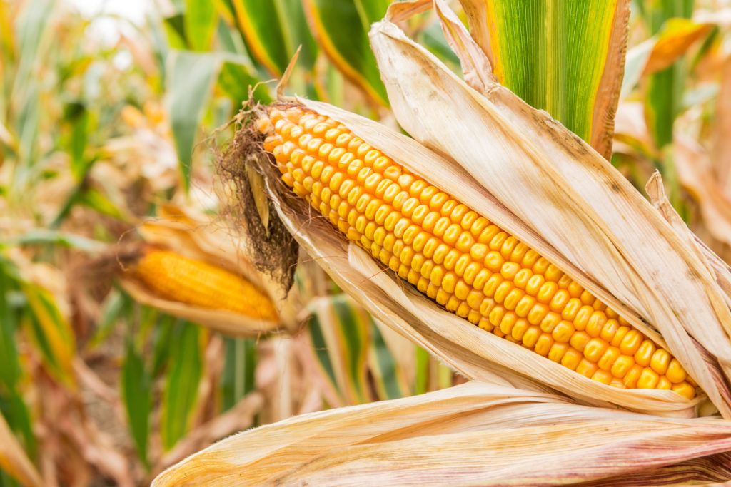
The offset in depth of the withered husk tip at (245,198) relative to the corn cob at (461,255) is 44 millimetres.
Measured from the camera, the point at (505,104) is 221 millimetres away.
Straight-line distance, the point at (663,360) to the withered husk tip at (245,198): 160 millimetres.
The point at (663,360) sits 211 millimetres from the camera.
The estimated depth of the point at (230,307) from the camera is 404 millimetres.
The point at (515,195) appears at a camera distance of 221 millimetres.
From the corn cob at (461,255) to the point at (505,104) it is 51 millimetres.
